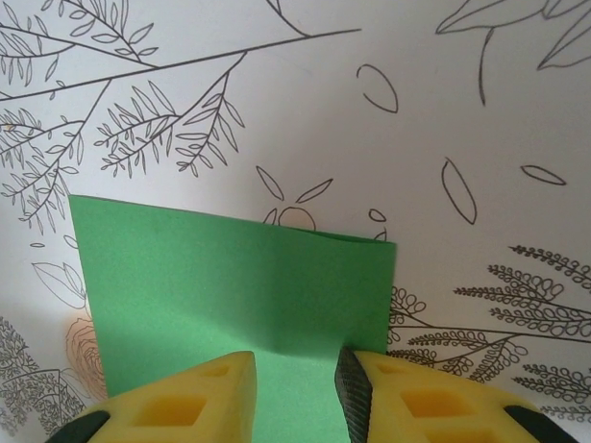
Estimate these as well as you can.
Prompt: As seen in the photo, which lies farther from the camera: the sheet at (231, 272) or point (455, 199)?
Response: the sheet at (231, 272)

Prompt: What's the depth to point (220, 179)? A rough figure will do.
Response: 91 millimeters

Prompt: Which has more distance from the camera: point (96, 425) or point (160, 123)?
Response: point (160, 123)

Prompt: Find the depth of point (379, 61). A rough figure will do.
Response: 69 millimeters

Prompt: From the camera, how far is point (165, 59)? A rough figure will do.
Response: 87 millimeters

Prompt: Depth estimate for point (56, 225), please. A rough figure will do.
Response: 122 millimeters

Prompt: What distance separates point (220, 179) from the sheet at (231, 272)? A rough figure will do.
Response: 24 millimeters

